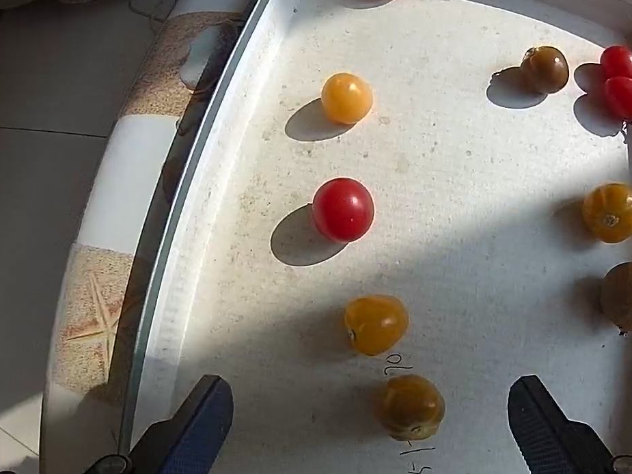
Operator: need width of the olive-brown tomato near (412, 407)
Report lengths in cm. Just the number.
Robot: 2.3
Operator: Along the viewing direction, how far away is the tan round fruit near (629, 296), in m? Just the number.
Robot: 0.135
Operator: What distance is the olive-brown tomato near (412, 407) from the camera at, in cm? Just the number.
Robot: 13.2
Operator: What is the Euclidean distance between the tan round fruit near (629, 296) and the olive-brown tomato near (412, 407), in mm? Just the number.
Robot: 89
